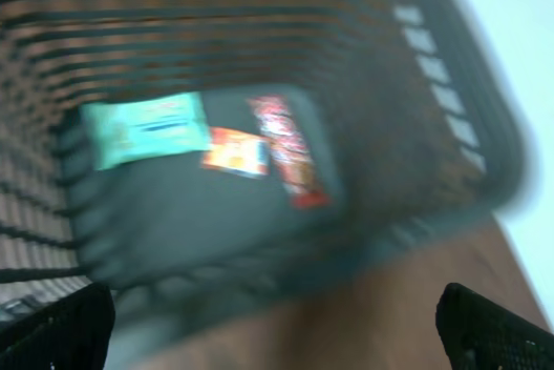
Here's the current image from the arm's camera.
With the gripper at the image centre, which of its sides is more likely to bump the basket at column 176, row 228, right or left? Left
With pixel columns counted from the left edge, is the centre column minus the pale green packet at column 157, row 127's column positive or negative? Positive
